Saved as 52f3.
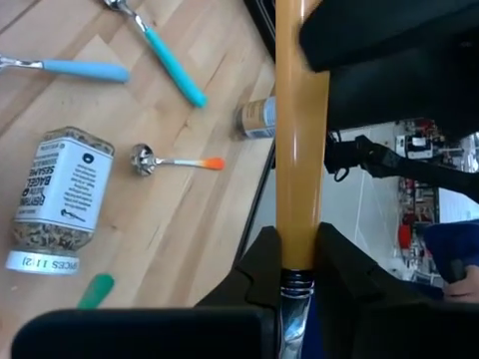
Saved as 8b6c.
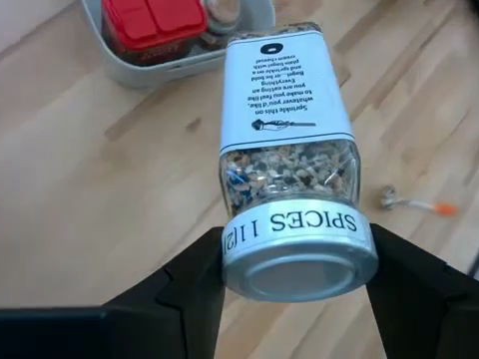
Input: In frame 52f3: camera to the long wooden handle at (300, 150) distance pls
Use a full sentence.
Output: From the lens, the long wooden handle at (300, 150) is about 10.1 centimetres away.
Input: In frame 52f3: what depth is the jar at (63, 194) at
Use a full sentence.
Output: Relative to the camera, the jar at (63, 194) sits at a depth of 23.0 centimetres.
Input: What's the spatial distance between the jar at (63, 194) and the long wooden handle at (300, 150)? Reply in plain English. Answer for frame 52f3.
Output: Straight-line distance, the jar at (63, 194) to the long wooden handle at (300, 150): 20.3 centimetres.
